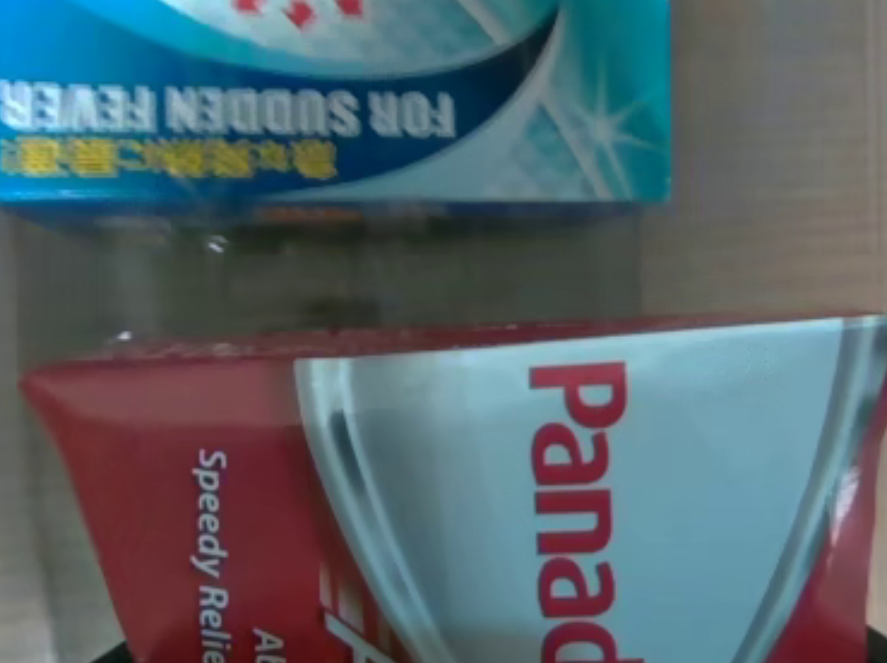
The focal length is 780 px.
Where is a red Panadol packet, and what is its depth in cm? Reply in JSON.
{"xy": [481, 546], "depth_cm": 6.7}
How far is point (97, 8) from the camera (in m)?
0.106
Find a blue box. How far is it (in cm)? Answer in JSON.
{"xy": [198, 78], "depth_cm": 11.0}
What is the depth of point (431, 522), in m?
0.067
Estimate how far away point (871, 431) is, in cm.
6.9
